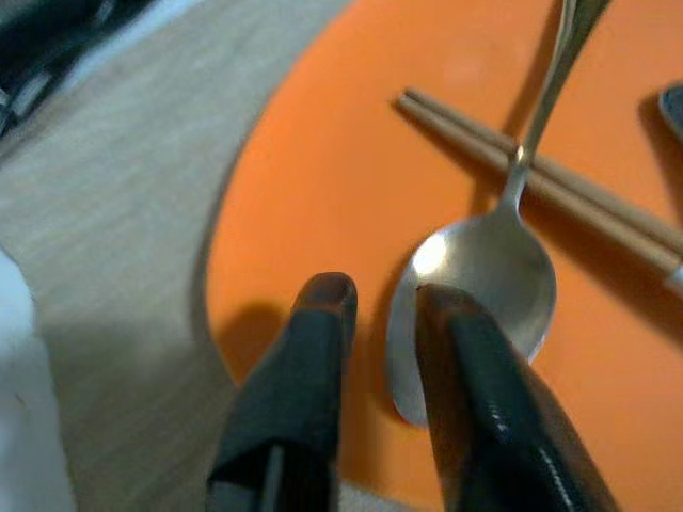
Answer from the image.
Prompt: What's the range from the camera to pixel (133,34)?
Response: 0.267 m

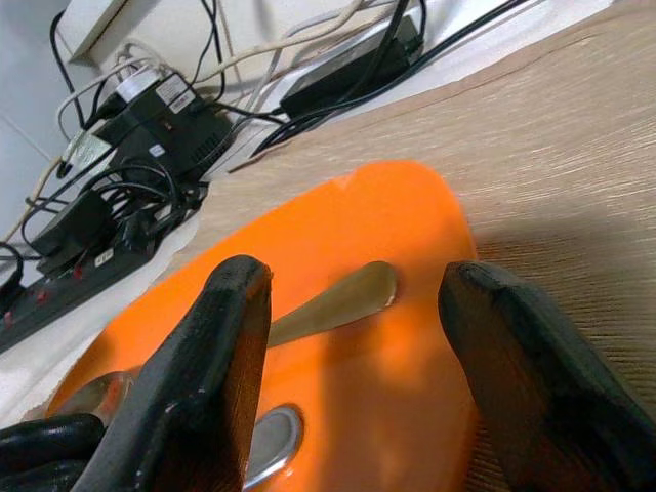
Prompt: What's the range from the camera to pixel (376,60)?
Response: 0.330 m

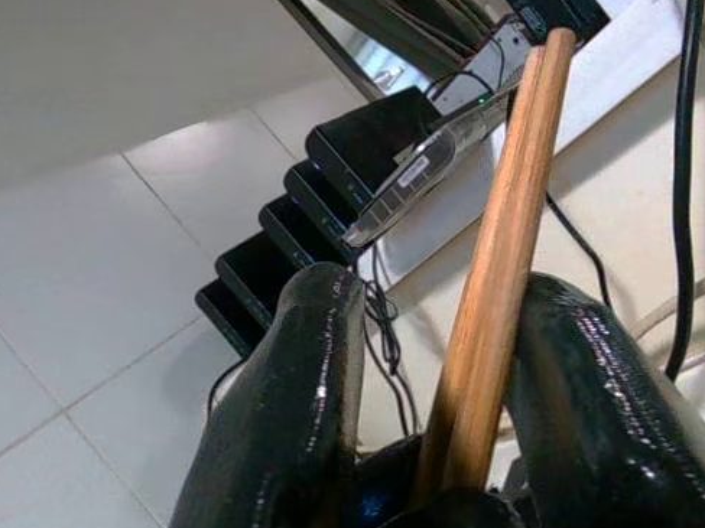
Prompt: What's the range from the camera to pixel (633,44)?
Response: 0.282 m

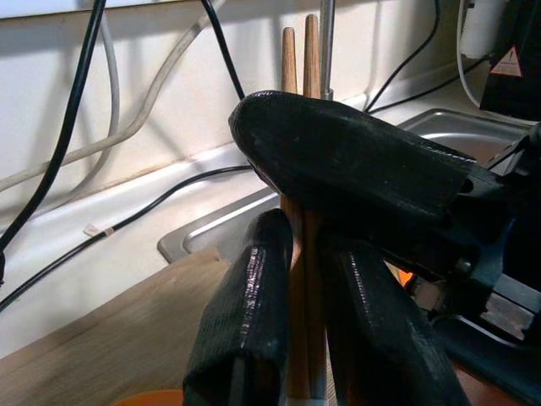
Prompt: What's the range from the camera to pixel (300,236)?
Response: 0.102 m

